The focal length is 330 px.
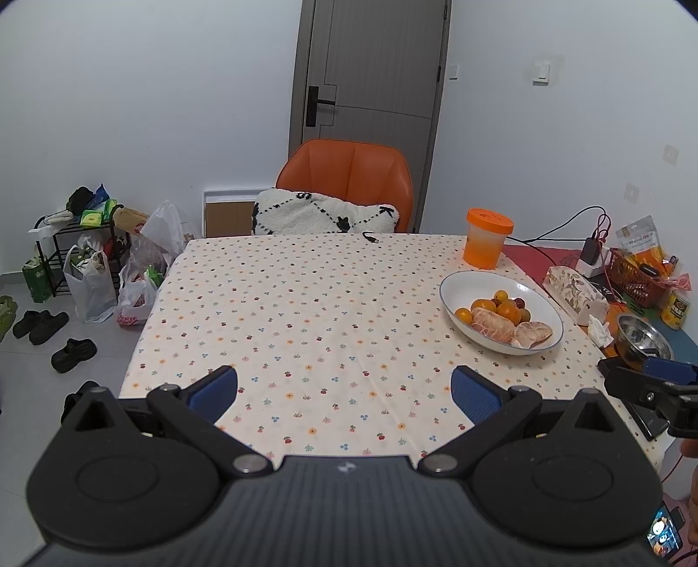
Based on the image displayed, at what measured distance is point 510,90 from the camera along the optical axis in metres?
1.135

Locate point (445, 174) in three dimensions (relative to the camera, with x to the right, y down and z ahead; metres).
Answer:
(0.592, -0.693, 1.787)

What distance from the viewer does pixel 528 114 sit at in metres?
1.070

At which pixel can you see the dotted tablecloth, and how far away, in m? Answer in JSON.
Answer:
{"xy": [306, 314], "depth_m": 0.450}

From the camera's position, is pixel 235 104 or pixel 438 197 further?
pixel 438 197

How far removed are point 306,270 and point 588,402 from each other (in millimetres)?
513

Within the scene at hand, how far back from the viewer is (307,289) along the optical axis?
50.5 cm

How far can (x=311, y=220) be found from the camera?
1.011 m

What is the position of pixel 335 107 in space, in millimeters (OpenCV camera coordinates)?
(-59, -1026, 1616)

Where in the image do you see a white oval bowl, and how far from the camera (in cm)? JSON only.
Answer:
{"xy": [463, 286], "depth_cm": 51.3}

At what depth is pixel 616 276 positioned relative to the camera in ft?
2.250

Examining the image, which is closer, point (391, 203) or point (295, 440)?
point (295, 440)

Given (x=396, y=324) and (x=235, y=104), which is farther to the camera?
(x=235, y=104)

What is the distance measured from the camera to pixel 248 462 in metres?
0.060

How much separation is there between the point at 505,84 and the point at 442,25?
0.736 meters

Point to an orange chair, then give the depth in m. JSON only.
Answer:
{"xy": [349, 183], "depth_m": 1.128}

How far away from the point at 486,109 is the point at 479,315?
1.395 metres

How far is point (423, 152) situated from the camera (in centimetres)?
188.0

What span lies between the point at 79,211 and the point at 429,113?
217.8 centimetres

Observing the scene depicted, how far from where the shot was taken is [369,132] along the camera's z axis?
5.722 ft

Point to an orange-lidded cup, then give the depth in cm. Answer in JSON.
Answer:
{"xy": [487, 240], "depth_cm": 60.7}
